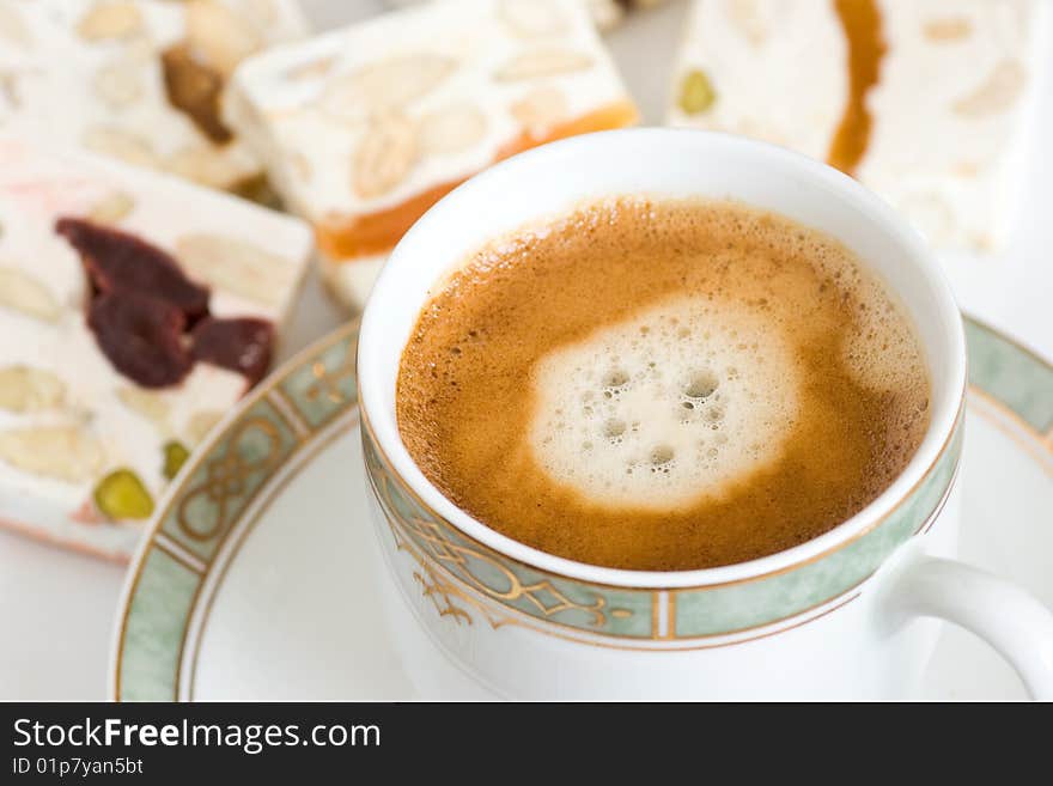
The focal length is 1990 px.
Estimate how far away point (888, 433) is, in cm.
20.5
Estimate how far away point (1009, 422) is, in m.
0.243
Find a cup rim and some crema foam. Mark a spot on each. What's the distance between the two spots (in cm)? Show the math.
Cup rim: at (692, 577), depth ≈ 18.3 cm
Crema foam: at (663, 385), depth ≈ 21.1 cm
Offset across the image ≈ 1.8 cm
Depth offset = 21.1 - 18.3 = 2.8 cm
Straight-line distance = √(offset across the image² + depth offset²) = √(1.8² + 2.8²) = 3.3 cm
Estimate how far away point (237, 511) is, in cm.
24.8
